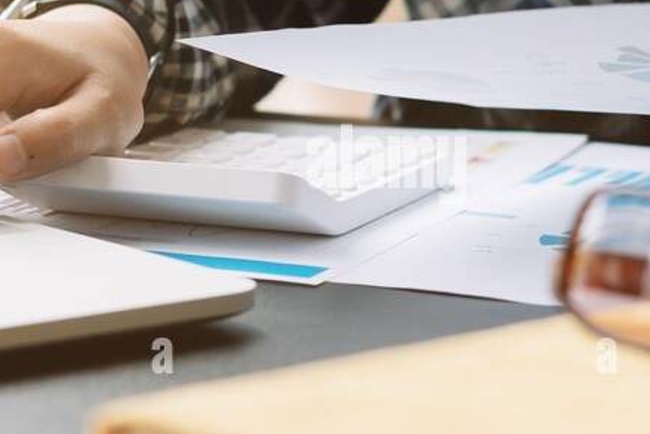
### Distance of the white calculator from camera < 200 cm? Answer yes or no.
Yes

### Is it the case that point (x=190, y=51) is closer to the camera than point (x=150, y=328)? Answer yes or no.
No

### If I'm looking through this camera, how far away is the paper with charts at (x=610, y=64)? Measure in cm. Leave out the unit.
86.4

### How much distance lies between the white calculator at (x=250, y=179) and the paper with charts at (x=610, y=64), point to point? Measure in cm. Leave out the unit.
13.6

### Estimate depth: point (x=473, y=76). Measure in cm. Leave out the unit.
86.2

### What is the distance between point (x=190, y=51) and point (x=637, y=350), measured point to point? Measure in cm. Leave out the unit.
47.7

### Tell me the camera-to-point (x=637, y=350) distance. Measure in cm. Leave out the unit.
66.7

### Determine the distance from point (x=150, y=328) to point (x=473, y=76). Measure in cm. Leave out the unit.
14.2

